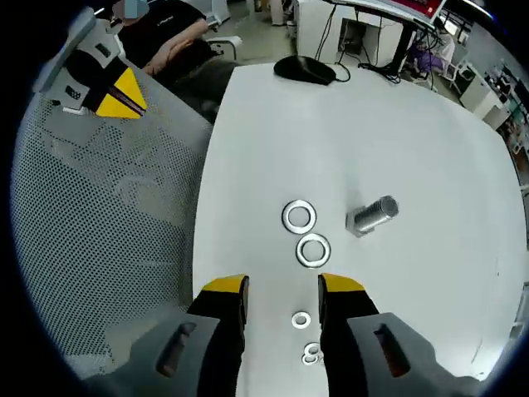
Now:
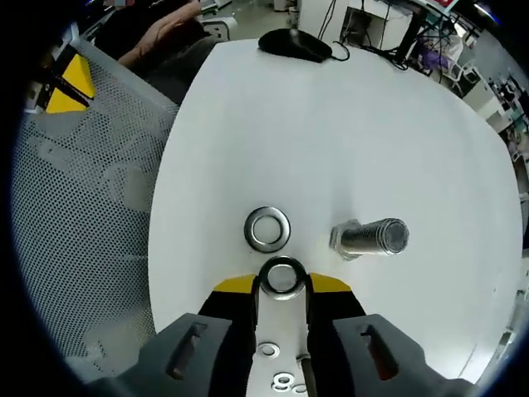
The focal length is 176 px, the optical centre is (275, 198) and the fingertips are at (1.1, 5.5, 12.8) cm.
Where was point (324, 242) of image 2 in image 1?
[342, 224]
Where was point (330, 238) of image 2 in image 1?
[346, 221]
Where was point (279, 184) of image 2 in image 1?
[304, 182]
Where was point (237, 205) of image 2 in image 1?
[273, 200]
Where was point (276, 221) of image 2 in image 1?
[305, 209]
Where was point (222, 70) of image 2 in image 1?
[246, 93]
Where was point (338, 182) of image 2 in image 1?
[349, 178]
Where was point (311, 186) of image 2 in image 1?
[328, 182]
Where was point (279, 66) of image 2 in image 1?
[293, 89]
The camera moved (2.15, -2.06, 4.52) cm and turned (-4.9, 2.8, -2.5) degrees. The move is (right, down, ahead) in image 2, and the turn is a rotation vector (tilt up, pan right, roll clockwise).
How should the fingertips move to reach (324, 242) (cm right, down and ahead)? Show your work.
In image 1: (342, 224)
Lens distortion: small
With the camera's turn undone = (342, 224) rotated by (4.9, -2.8, 2.5) degrees = (331, 211)
Parallax in y = 211 − 242 = -31 px
Pixels from centre = 211 − 198 = 13 px
Depth = (focal length × move down − pixels from centre × move ahead) ÷ parallax = (176 × (-2.06) − 13 × 4.52) ÷ (-31) = (-362.56 − 58.76) ÷ (-31) = -421.32 ÷ (-31) = 13.6 cm
Right of the camera ≈ 4.0 cm
Down from the camera ≈ 3.5 cm
From the fingertips = (right, down, depth) − fingertips = (4.0, 3.5, 13.6) − (1.1, 5.5, 12.8) = (2.9, -2.0, 0.8) cm
If I closed now, would that point be between the fingertips? no
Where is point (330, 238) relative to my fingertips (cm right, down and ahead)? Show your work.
In image 1: (346, 221)
Lens distortion: small
With the camera's turn undone = (346, 221) rotated by (4.9, -2.8, 2.5) degrees = (335, 208)
Parallax in y = 208 − 238 = -30 px
Pixels from centre = 208 − 198 = 10 px
Depth = (focal length × move down − pixels from centre × move ahead) ÷ parallax = (176 × (-2.06) − 10 × 4.52) ÷ (-30) = (-362.56 − 45.2) ÷ (-30) = -407.76 ÷ (-30) = 13.6 cm
Right of the camera ≈ 4.5 cm
Down from the camera ≈ 3.2 cm
From the fingertips = (right, down, depth) − fingertips = (4.5, 3.2, 13.6) − (1.1, 5.5, 12.8) = (3.4, -2.3, 0.8) cm
If I closed now, would that point be between the fingertips? no
